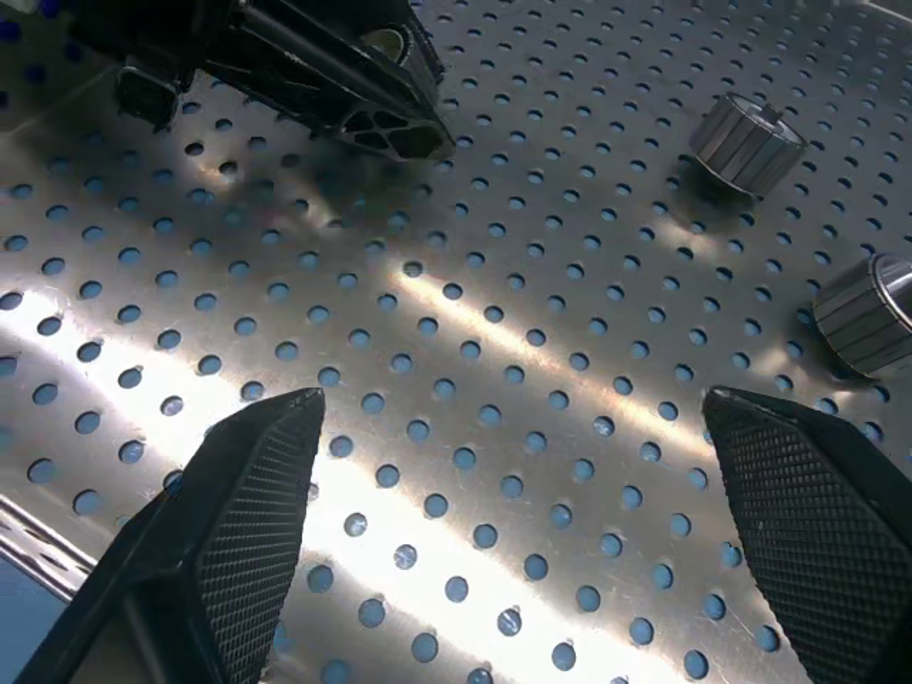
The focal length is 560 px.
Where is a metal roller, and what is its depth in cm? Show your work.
Pixel: (743, 141)
Edge pixels: (708, 112), (785, 173)
Span in pixels = sqrt((785 - 708)**2 + (173 - 112)**2) = 98 px
Physical span ~ 3.8 cm
Depth = focal length * physical span / span in pixels = 560 * 3.8 / 98 = 21.7 cm
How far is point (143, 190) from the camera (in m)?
0.190
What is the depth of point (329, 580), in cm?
14.4
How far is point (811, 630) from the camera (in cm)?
7.1
